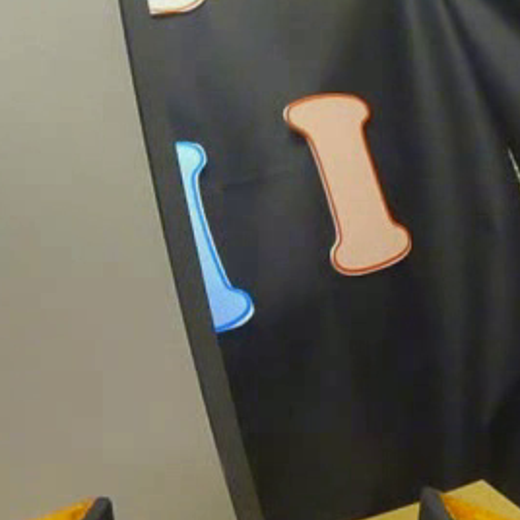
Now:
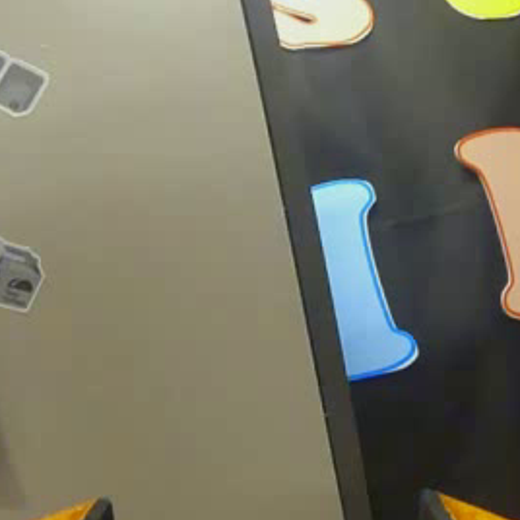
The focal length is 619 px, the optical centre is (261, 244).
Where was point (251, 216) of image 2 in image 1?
[120, 173]
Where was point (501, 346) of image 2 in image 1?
[332, 301]
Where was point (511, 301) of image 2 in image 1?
[339, 258]
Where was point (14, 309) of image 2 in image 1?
out of view
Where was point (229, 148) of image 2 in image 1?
[96, 102]
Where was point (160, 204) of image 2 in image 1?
[25, 158]
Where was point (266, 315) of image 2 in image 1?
[134, 267]
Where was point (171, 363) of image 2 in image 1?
[41, 321]
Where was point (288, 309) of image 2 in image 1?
[155, 260]
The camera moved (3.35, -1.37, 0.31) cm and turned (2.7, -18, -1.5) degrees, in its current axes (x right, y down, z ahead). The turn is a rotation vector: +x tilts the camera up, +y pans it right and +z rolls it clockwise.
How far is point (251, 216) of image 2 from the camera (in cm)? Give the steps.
Match in image 1: (120, 173)
Lens distortion: too large to triangulate
Depth ≈ 33.3 cm
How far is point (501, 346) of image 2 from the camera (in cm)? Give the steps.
Match in image 1: (332, 301)
Lens distortion: too large to triangulate
Depth ≈ 81.3 cm
